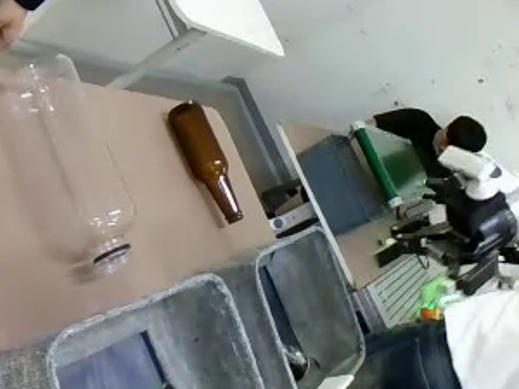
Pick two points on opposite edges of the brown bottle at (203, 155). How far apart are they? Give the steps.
Physical span ≈ 18.5 cm
Endpoints: (180, 106), (234, 220)
Span in the image = √((234 − 180)² + (220 − 106)²) = 126 px
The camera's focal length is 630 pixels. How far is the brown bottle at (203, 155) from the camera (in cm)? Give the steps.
Depth = focal length × physical span / span in the image = 630 × 18.5 / 126 = 92.5 cm
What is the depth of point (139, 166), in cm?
78.5
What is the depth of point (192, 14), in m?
1.161
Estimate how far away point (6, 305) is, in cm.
51.2
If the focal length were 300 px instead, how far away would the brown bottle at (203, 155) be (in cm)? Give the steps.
Depth = focal length × physical span / span in the image = 300 × 18.5 / 126 = 44.0 cm
